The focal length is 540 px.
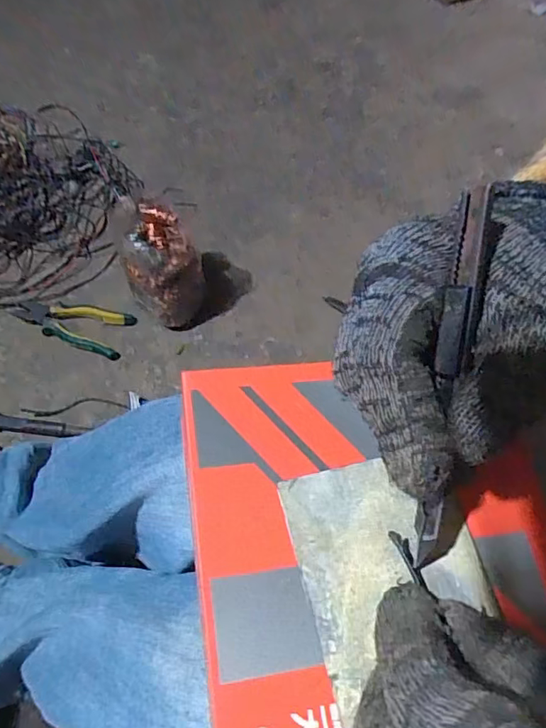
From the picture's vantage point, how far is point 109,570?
0.459 metres

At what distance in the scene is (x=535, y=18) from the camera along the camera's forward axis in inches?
47.25

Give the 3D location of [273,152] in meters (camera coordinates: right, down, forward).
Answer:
(0.001, -0.379, 0.962)

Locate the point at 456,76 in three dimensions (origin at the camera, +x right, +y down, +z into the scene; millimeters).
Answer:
(377, -592, 1106)

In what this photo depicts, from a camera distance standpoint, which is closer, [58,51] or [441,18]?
[58,51]

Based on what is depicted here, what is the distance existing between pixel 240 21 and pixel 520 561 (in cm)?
118.5

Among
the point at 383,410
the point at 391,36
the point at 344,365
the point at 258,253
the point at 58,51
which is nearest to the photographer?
the point at 383,410

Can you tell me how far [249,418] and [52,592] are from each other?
0.343 metres

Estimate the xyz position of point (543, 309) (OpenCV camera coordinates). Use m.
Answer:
(0.094, -0.019, 0.188)

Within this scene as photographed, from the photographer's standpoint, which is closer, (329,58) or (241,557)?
(241,557)

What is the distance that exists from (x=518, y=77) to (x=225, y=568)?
1255 mm

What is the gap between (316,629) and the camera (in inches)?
7.80

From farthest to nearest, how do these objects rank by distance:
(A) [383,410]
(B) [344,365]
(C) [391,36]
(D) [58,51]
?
(C) [391,36]
(D) [58,51]
(B) [344,365]
(A) [383,410]

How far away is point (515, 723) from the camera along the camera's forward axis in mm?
135

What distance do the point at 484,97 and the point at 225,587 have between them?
1.169 meters

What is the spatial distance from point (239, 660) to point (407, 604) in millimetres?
62

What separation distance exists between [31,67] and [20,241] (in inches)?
18.43

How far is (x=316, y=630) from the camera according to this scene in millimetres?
198

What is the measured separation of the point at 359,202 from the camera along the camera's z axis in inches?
36.55

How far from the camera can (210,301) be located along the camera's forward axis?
81.3 cm

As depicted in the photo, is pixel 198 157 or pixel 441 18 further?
pixel 441 18

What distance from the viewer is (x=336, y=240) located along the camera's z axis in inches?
34.73

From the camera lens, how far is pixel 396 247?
7.69 inches
